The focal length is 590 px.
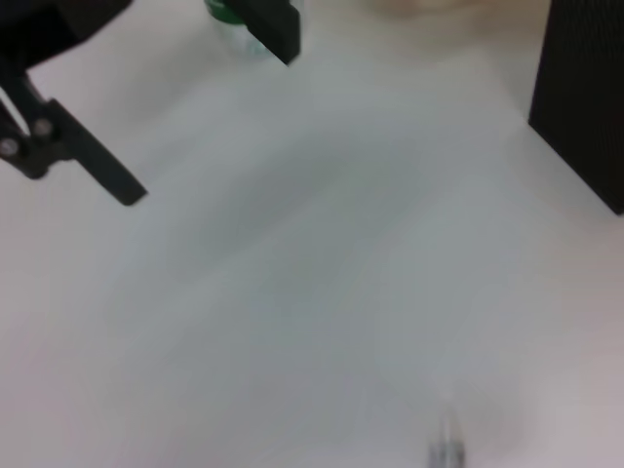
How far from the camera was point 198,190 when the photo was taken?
339mm

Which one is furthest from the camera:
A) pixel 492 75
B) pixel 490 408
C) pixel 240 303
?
pixel 492 75

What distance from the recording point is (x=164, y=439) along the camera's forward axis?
27.3cm

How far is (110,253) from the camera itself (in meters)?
0.329

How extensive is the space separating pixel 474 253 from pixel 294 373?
0.103 m

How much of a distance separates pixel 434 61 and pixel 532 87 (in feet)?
0.192

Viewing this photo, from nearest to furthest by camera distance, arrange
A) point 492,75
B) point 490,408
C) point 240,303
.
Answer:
point 490,408
point 240,303
point 492,75

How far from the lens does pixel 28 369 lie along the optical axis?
12.02 inches

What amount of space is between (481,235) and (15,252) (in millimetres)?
261

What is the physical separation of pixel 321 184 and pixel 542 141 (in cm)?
11.8

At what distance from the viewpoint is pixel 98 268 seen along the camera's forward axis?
1.071ft

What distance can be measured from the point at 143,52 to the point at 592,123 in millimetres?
290

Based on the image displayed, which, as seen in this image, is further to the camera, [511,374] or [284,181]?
[284,181]

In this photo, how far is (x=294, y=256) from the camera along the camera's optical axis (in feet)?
1.001

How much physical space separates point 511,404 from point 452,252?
2.97 inches

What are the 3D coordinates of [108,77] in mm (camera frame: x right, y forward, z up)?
(-142, 402, 107)

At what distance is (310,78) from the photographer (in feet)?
1.196

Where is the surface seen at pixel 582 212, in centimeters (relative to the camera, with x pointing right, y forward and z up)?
(12.6, 28.6, 1.1)

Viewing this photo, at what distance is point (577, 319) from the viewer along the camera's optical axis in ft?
0.859

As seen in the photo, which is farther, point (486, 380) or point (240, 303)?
point (240, 303)

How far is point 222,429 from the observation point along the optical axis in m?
0.270

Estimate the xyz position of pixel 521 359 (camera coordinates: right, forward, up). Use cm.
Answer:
(8.8, 25.8, -5.4)

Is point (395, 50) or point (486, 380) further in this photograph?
point (395, 50)
